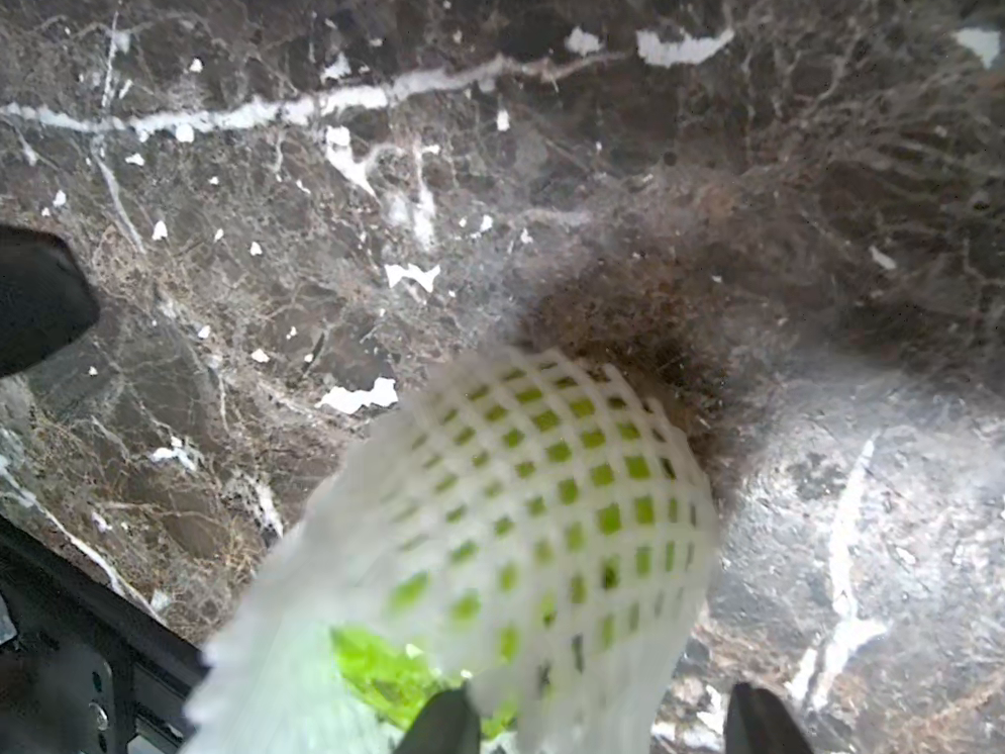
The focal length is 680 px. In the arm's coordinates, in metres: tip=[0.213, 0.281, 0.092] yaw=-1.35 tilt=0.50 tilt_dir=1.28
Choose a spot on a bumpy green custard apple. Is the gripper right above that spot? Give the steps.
Bumpy green custard apple: pixel (515, 444)
Spot straight below the gripper: (742, 488)
Gap right in the picture ≈ -0.037 m
Gap up in the picture ≈ 0.019 m
Picture right, in the arm's axes = (cos(yaw), sin(yaw)) = (cos(-1.35), sin(-1.35)) = (0.219, -0.976)
Picture up, in the arm's axes = (-sin(yaw), cos(yaw)) = (0.976, 0.219)
Move = gap right × picture right + gap up × picture up = -0.037 × (0.219, -0.976) + 0.019 × (0.976, 0.219) = (0.010, 0.040) m
Target = tip + move = (0.213, 0.281) + (0.010, 0.040) = (0.223, 0.321) m
Distance to move = √(0.010² + 0.040²) = 0.041 m
Lined up (within 0.02 m)? 0.041 ≥ 0.02, so no
